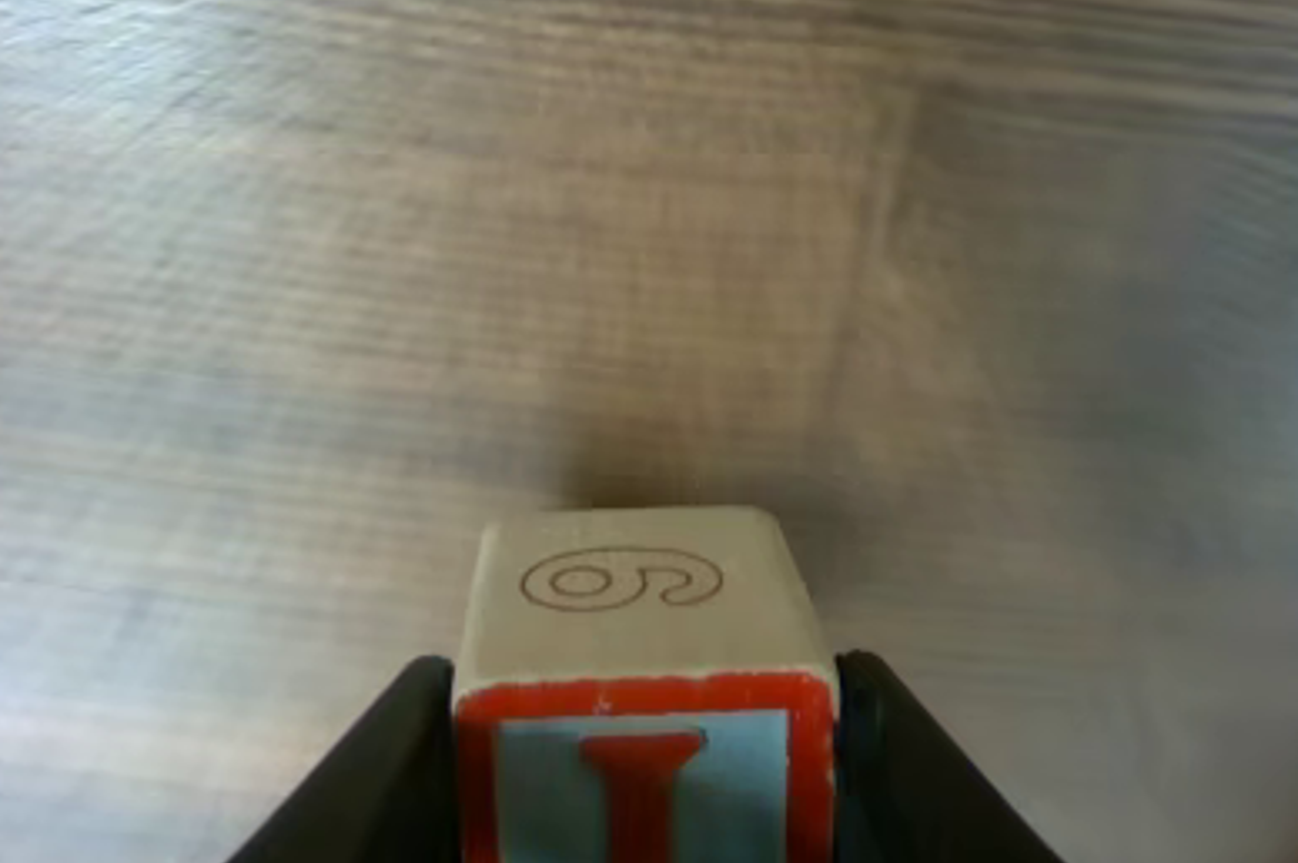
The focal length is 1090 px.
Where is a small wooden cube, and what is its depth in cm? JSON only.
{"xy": [650, 677], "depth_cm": 8.1}
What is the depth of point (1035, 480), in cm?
12.8
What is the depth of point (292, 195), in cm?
11.7
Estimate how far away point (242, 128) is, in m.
0.115
